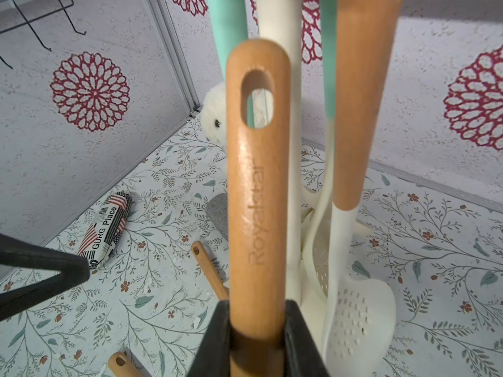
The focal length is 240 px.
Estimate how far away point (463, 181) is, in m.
0.48
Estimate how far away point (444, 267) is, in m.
0.38
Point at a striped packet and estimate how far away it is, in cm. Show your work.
Pixel: (104, 232)
Edges: (93, 223), (119, 235)
Apparent size = √((119 − 93)² + (235 − 223)²) = 29 px
Actual size ≈ 5.6 cm
Depth = focal length × actual size / apparent size = 240 × 5.6 / 29 = 46.3 cm
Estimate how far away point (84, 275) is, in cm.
16.2
